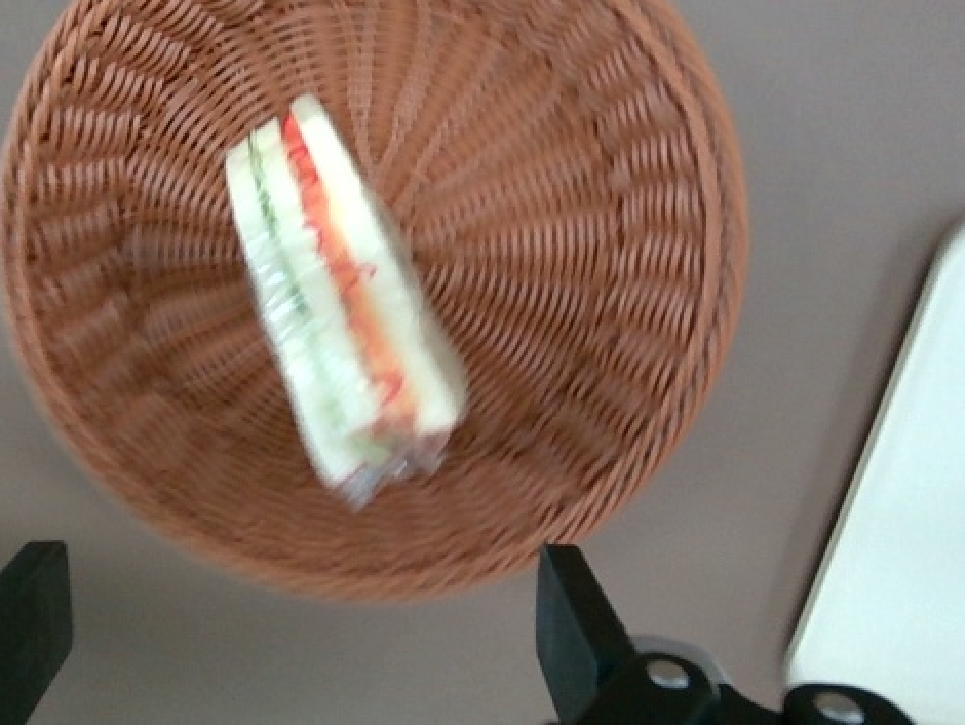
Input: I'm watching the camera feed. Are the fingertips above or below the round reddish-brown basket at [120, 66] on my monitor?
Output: In the shot, the fingertips are below the round reddish-brown basket at [120, 66].
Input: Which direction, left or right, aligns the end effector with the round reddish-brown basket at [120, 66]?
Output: Left, that's it.
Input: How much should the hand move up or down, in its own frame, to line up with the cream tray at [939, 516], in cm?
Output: Go 8.7 cm down.
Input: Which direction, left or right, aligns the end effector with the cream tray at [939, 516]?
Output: Right, that's it.
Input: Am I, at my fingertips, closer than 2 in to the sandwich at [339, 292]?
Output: No.
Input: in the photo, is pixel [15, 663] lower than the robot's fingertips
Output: Yes.
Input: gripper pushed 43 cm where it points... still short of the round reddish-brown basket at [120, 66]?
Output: No.
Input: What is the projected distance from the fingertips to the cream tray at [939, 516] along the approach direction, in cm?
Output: Roughly 20.4 cm.
